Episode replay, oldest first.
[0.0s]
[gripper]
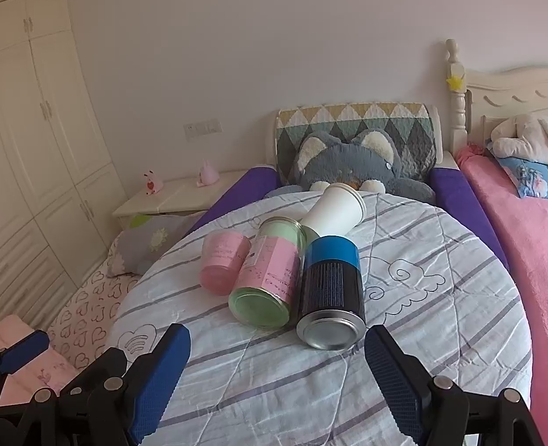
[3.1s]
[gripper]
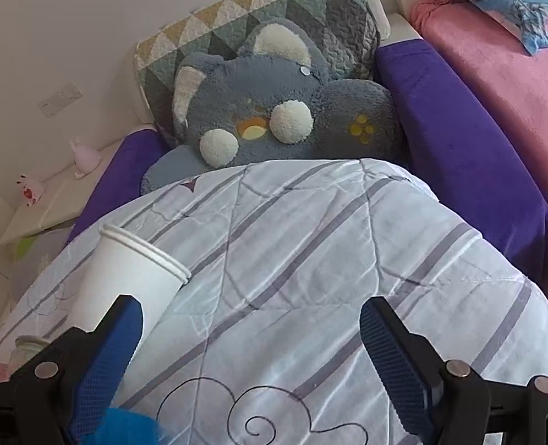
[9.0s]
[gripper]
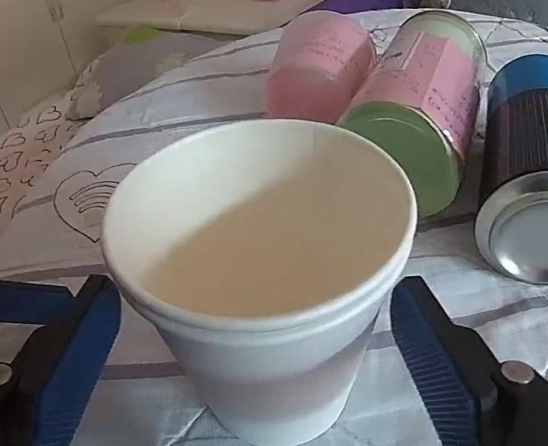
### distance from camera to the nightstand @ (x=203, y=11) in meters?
1.33

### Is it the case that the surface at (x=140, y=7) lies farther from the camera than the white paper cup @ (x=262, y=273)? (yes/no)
yes

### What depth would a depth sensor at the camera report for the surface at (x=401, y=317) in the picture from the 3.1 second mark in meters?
0.17

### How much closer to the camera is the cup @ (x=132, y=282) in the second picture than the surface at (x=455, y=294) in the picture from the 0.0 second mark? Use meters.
0.05

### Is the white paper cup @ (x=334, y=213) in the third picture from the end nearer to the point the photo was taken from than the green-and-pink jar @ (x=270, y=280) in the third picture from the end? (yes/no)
no

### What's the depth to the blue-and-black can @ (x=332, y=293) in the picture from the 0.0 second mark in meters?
0.23

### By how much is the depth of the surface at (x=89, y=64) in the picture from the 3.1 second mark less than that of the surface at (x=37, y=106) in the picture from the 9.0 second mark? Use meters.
0.75

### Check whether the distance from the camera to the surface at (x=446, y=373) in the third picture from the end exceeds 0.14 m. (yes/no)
yes

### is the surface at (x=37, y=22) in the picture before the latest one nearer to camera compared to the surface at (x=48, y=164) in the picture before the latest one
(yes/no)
yes

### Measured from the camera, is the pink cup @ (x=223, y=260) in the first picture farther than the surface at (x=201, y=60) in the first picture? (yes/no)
no

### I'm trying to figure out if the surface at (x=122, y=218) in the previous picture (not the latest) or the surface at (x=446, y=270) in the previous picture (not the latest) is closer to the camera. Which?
surface at (x=446, y=270) in the previous picture (not the latest)

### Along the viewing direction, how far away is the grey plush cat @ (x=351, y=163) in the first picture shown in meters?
0.93

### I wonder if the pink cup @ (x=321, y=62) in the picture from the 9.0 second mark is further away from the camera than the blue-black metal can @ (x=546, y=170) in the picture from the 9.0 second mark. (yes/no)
yes

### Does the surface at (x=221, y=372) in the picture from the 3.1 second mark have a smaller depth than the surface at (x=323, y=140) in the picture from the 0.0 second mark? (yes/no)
yes

